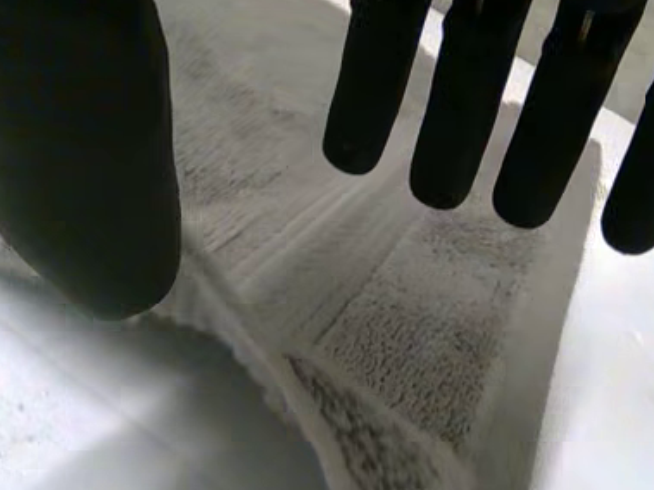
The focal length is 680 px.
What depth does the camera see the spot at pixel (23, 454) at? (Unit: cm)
14.2 centimeters
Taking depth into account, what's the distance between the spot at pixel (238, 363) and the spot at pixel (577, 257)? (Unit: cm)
18.1 centimeters
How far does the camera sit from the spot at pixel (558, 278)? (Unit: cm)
27.4 centimeters
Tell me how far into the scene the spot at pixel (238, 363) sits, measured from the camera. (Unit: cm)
17.3 centimeters
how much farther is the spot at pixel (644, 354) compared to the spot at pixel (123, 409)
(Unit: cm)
9.9 centimeters
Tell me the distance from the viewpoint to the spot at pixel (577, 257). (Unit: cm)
29.4 centimeters
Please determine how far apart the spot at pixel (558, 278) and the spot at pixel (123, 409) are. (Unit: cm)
18.6 centimeters
